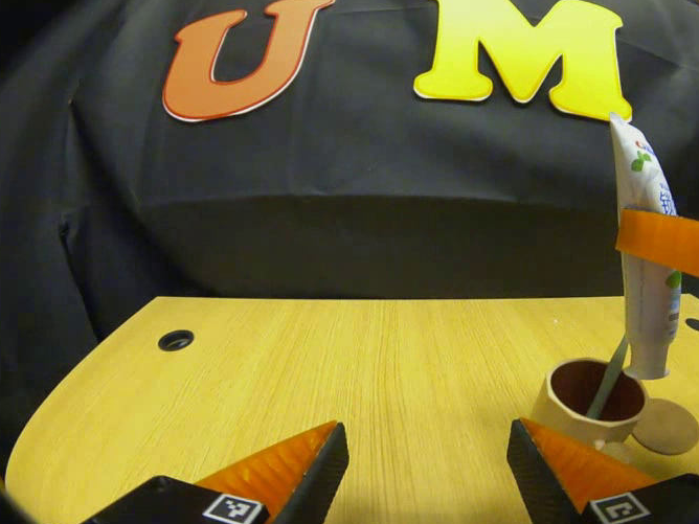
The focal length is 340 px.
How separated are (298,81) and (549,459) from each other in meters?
0.543

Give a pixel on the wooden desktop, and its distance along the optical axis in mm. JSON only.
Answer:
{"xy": [353, 371], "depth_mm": 352}

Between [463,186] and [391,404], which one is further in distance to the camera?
[463,186]

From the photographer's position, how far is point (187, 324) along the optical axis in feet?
1.558

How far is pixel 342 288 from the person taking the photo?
542 mm

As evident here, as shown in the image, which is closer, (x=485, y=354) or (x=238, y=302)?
(x=485, y=354)

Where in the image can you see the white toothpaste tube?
[649,312]

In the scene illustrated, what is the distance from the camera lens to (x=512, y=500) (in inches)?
6.41

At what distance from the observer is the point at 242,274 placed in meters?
0.554

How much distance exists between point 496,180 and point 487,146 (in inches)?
2.33

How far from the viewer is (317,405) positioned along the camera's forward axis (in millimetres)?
299

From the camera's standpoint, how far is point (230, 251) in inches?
21.22

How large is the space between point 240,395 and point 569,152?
0.579 metres

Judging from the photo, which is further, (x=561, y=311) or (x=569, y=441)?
(x=561, y=311)

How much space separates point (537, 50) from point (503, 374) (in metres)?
0.538

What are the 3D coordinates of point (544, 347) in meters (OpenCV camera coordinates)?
(0.247, 0.124, 0.363)

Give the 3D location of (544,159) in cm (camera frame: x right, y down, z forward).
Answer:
(28.1, -18.6, 42.2)

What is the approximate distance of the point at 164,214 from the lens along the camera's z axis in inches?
20.75

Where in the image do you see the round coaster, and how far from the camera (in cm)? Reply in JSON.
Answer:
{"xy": [667, 426], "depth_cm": 17.8}

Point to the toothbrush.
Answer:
(609,382)

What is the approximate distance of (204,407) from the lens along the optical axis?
29.5cm
